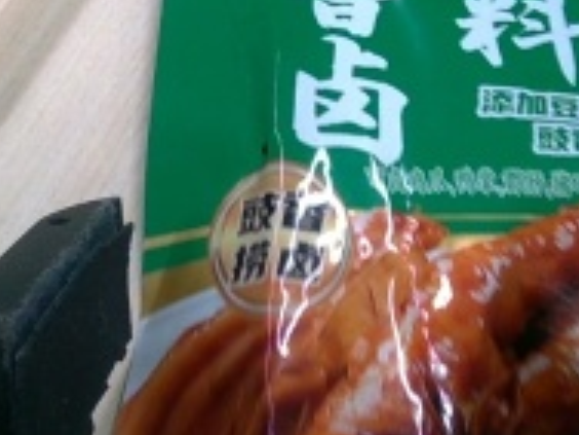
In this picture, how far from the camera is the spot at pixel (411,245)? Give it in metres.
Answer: 0.109 metres
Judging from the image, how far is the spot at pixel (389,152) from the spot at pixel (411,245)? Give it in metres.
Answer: 0.018 metres
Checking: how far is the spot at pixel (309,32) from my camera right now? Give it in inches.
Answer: 5.0 inches
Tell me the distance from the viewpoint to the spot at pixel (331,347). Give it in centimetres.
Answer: 10.3 centimetres
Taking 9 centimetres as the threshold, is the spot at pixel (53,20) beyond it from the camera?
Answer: yes
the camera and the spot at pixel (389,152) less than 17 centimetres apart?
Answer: yes
